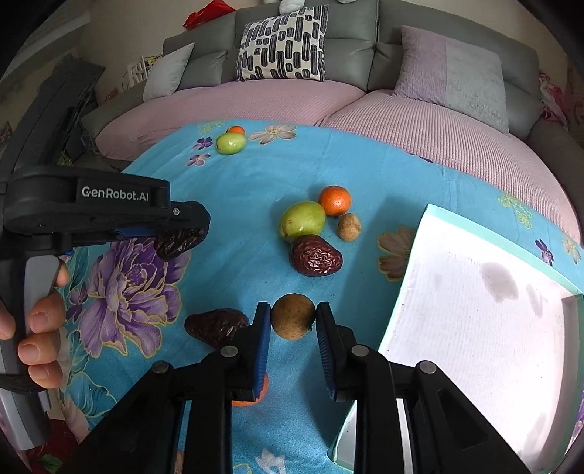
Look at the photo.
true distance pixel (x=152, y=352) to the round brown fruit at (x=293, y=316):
14.1 centimetres
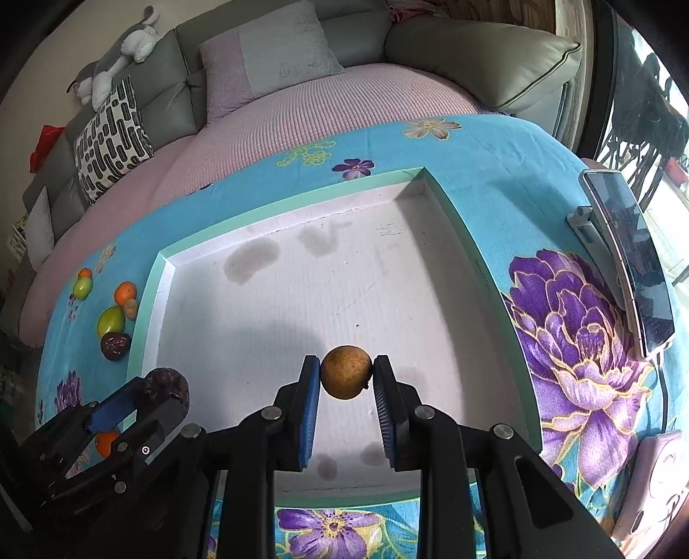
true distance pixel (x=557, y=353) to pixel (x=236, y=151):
52.3 centimetres
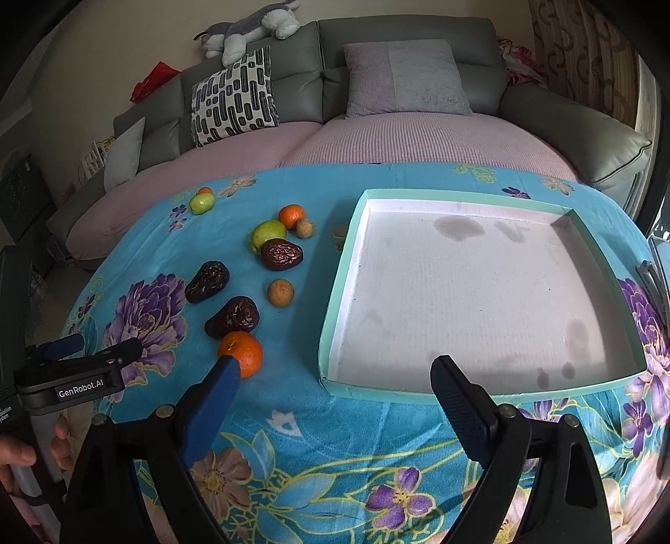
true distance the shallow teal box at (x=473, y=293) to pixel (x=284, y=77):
113.3 centimetres
